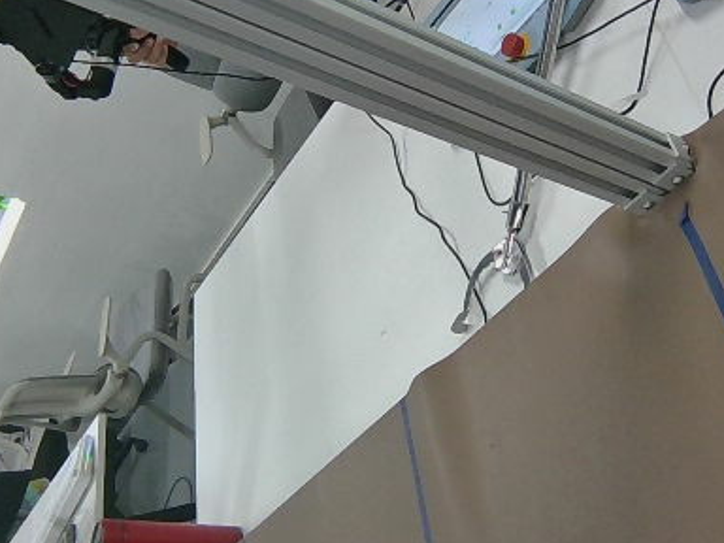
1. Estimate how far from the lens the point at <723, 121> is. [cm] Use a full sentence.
The distance between the lens and the point at <723, 121> is 64.6 cm.
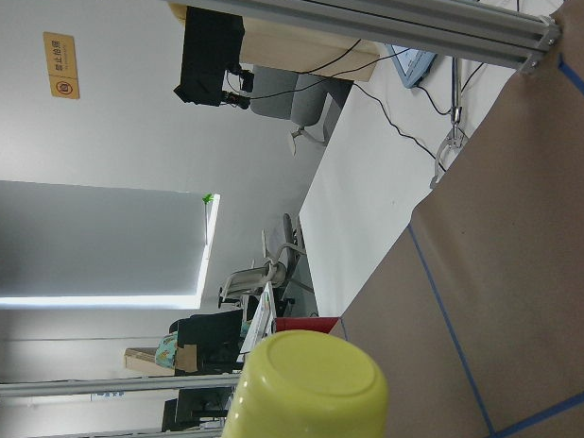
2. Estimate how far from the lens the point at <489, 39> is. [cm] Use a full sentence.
The distance between the lens and the point at <489, 39> is 54.0 cm.
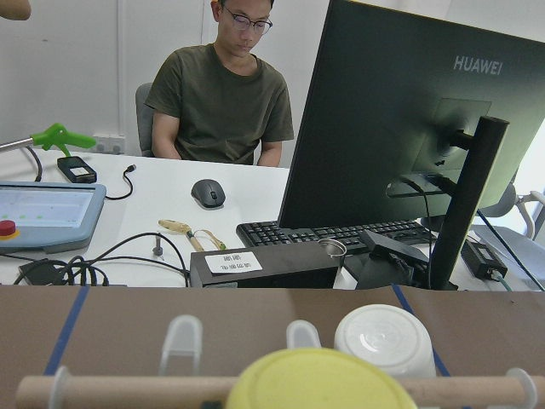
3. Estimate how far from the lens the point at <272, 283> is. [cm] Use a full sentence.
The distance between the lens and the point at <272, 283> is 60.4 cm.
